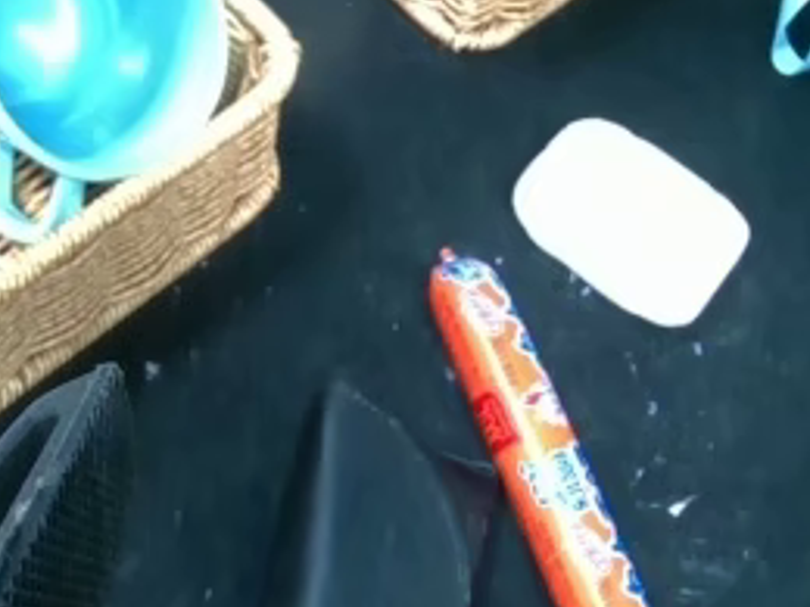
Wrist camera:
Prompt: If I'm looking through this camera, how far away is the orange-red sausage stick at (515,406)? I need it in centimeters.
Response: 33.9

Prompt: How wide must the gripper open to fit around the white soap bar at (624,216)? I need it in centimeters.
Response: 8.8

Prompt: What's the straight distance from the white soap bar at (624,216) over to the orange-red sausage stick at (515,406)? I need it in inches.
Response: 4.2

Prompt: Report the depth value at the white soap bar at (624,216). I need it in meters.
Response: 0.397

